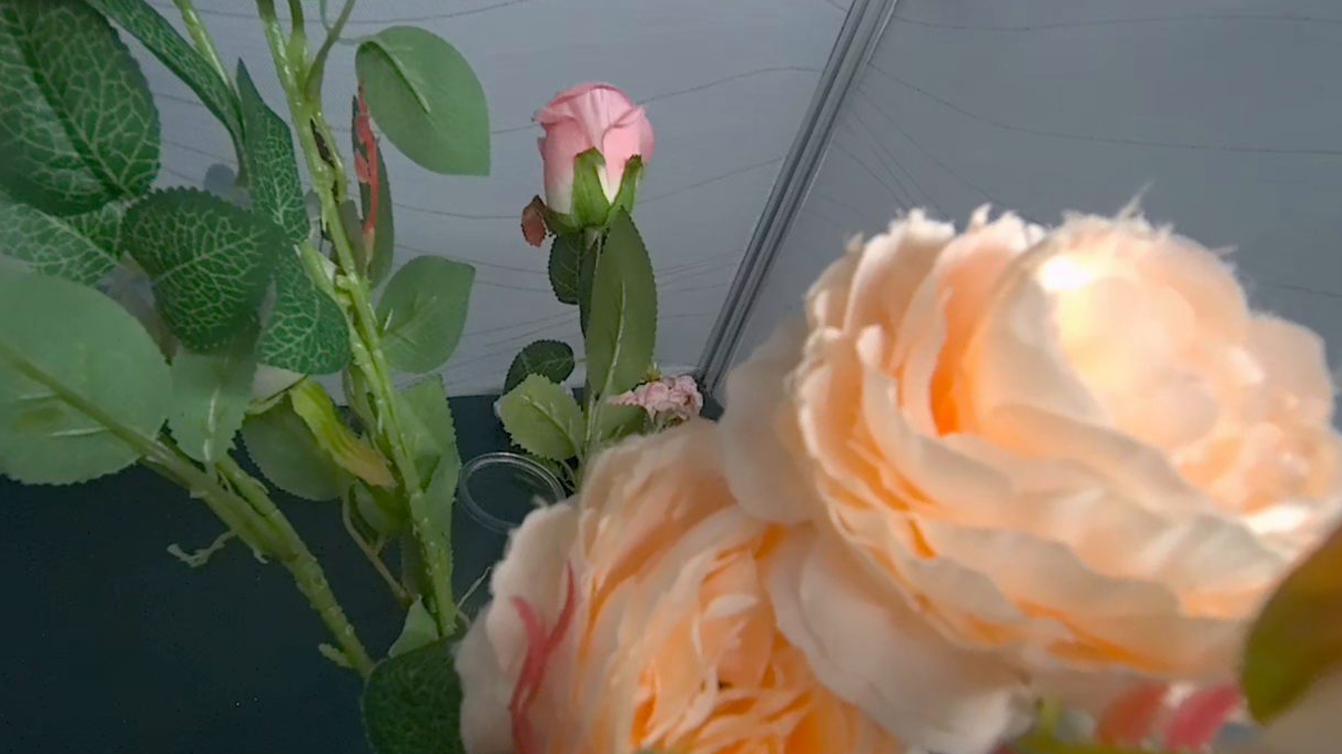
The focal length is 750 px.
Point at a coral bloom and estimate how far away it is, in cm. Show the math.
Location: (1047, 452)
Endpoints: (793, 537), (1324, 364)
Apparent size = √((1324 − 793)² + (537 − 364)²) = 558 px
Real size ≈ 7.1 cm
Depth = focal length × real size / apparent size = 750 × 7.1 / 558 = 9.5 cm
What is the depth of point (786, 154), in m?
0.937
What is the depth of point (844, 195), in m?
0.932
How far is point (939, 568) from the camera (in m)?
0.089
